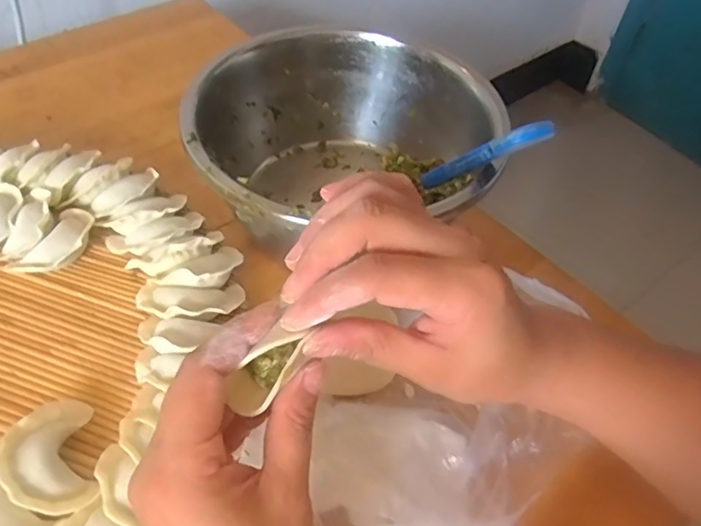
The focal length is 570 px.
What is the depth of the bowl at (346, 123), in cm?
41.8
